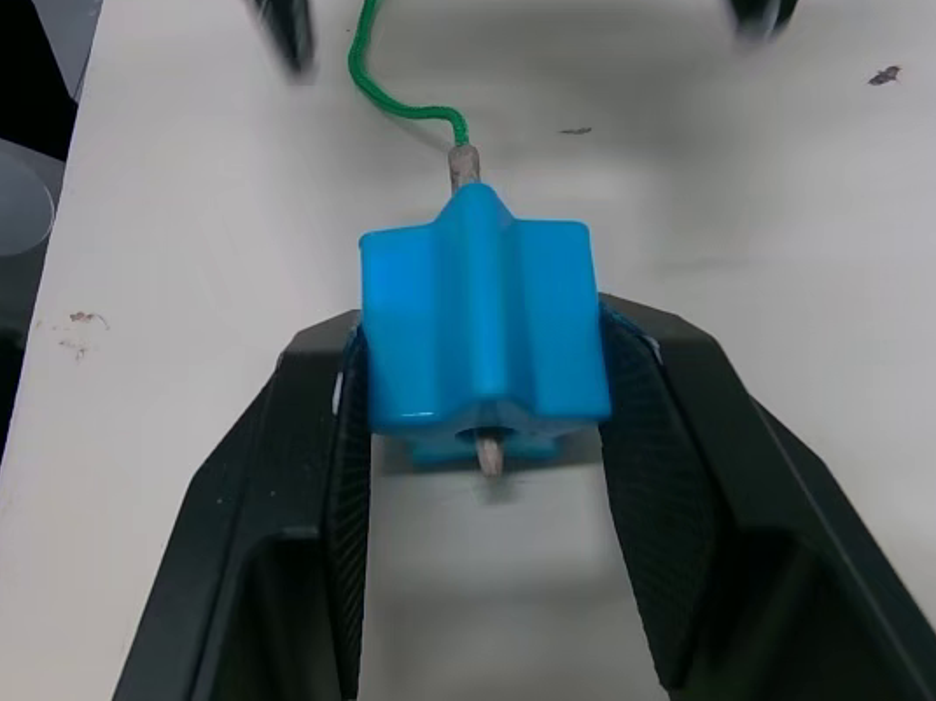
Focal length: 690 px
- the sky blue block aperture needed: 3.0 centimetres.
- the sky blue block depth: 7.9 centimetres.
